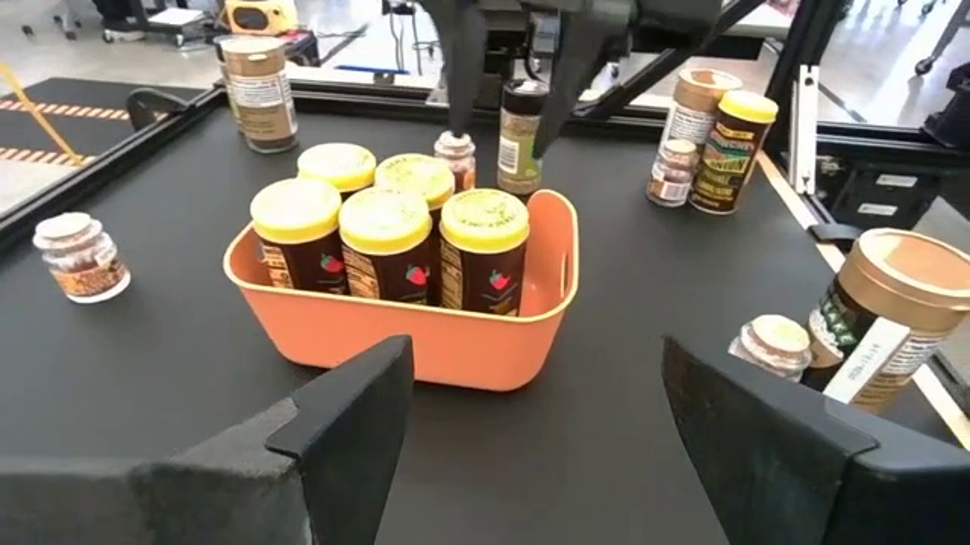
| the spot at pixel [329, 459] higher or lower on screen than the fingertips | lower |
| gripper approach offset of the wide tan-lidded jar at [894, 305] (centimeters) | 13 |
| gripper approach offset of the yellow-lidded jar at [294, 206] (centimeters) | 17 |
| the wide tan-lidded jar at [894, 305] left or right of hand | right |
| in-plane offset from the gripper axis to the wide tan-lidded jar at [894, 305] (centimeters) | right 20 / down 4 |
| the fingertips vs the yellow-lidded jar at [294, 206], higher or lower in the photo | lower |
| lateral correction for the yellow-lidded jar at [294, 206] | left |
